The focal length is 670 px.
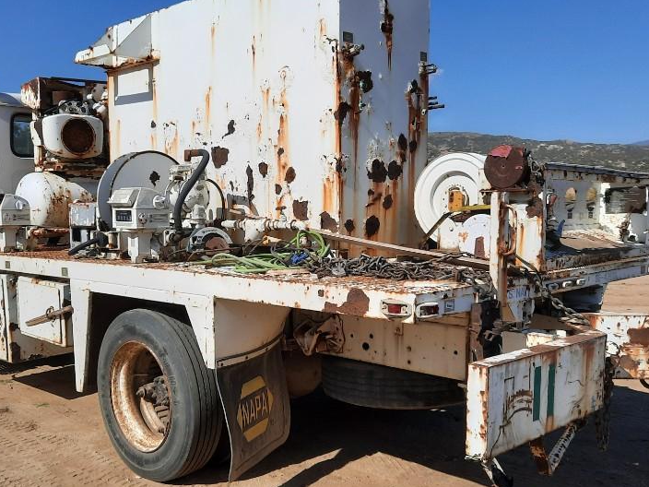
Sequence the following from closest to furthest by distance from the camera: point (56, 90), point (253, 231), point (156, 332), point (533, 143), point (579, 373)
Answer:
point (579, 373) < point (156, 332) < point (253, 231) < point (56, 90) < point (533, 143)

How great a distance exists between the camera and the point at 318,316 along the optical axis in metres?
3.85

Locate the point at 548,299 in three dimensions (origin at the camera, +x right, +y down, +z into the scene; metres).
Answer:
(1.12, 0.28, 3.48)

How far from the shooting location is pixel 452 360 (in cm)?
342

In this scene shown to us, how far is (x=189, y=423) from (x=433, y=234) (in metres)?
1.96

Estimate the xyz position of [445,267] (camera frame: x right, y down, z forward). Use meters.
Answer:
(0.62, 0.12, 3.53)

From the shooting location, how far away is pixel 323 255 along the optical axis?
3.96 meters

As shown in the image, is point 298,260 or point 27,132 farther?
point 27,132

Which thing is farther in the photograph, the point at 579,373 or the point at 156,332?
the point at 156,332

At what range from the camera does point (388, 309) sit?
2.84 meters

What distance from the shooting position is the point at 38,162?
619 centimetres

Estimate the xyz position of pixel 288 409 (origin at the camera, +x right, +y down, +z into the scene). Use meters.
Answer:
(-0.23, 1.02, 4.11)

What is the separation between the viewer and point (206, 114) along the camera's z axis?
5.01 metres

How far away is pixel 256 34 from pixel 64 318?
7.78 feet

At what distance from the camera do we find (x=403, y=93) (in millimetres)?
4687

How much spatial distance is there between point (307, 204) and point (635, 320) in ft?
6.50

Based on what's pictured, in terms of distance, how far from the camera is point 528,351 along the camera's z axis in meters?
2.86

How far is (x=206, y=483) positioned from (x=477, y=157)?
2.52 metres

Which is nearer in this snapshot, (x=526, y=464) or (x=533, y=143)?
(x=526, y=464)

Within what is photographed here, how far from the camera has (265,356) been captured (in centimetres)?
386

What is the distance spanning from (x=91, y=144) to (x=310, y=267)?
332cm

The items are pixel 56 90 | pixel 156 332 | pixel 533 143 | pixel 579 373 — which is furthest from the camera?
pixel 533 143

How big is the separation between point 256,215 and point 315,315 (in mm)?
1106
